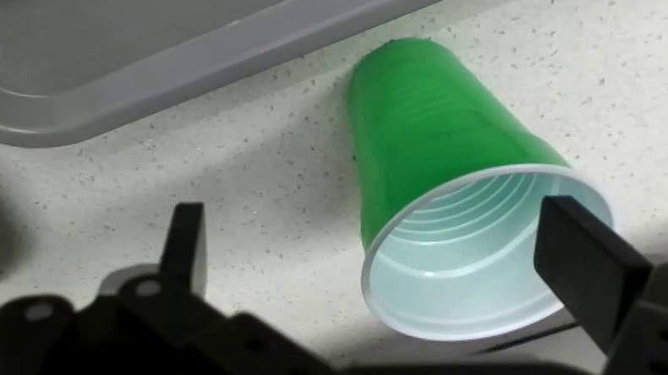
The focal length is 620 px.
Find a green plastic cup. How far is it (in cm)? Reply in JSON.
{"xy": [458, 172], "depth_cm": 20.1}
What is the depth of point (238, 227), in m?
0.368
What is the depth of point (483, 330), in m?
0.253
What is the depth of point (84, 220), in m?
0.356
